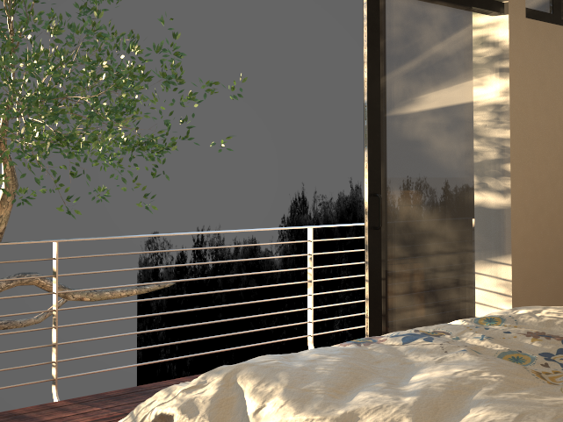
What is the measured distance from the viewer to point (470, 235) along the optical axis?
4126 mm

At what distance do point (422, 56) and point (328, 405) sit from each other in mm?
2500

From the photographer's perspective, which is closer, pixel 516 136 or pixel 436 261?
pixel 436 261

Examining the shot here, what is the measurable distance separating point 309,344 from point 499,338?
2584 mm

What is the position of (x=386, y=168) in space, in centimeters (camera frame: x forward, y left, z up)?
(371, -50, 21)

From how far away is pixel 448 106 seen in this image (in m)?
3.99

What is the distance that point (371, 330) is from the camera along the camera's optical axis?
12.0 ft

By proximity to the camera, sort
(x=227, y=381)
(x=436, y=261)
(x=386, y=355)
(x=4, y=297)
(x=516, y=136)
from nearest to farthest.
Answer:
(x=227, y=381) < (x=386, y=355) < (x=4, y=297) < (x=436, y=261) < (x=516, y=136)

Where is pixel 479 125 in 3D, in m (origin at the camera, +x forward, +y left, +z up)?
(4.15, -1.06, 0.46)

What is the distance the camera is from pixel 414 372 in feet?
6.61

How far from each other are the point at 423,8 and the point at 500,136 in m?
0.89

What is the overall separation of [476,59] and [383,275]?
132 centimetres

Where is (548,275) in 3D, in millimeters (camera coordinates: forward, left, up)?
(4541, -1539, -366)

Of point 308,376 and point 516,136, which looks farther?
point 516,136

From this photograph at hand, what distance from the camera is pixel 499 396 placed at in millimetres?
1688

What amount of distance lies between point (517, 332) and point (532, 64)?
2.35 meters

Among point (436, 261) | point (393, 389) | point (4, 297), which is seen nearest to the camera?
point (393, 389)

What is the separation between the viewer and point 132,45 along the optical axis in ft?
22.8

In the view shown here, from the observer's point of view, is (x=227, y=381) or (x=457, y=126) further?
(x=457, y=126)

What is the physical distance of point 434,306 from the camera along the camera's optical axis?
3.95 metres

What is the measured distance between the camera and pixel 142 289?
37.5 feet

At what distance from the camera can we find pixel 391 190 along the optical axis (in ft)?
12.2

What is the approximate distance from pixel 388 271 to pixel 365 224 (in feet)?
0.88
